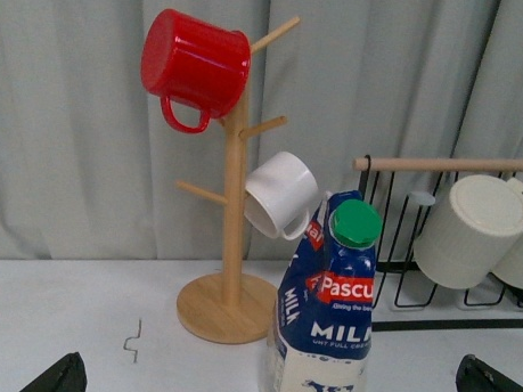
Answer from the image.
Left/right offset of the mug tree with respect to the end effector?
0.2 cm left
Is the fingertip distance to the milk shorter than 10 cm?
no
How far ahead along the tool axis is the mug tree from the TCP?
about 35.0 cm
